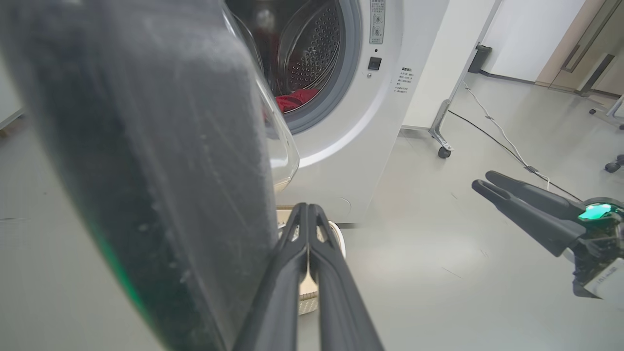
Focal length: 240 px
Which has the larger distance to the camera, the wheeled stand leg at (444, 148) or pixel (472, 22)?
Farther: the wheeled stand leg at (444, 148)

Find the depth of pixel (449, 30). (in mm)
It's roughly 906 millimetres from the lens.

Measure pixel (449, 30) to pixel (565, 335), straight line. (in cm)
My estimate is 106.3 centimetres.

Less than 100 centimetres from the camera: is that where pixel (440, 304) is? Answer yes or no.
Yes

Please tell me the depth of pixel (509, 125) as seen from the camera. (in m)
Approximately 1.651 metres.

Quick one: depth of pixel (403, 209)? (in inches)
Somewhere near 33.0 inches.

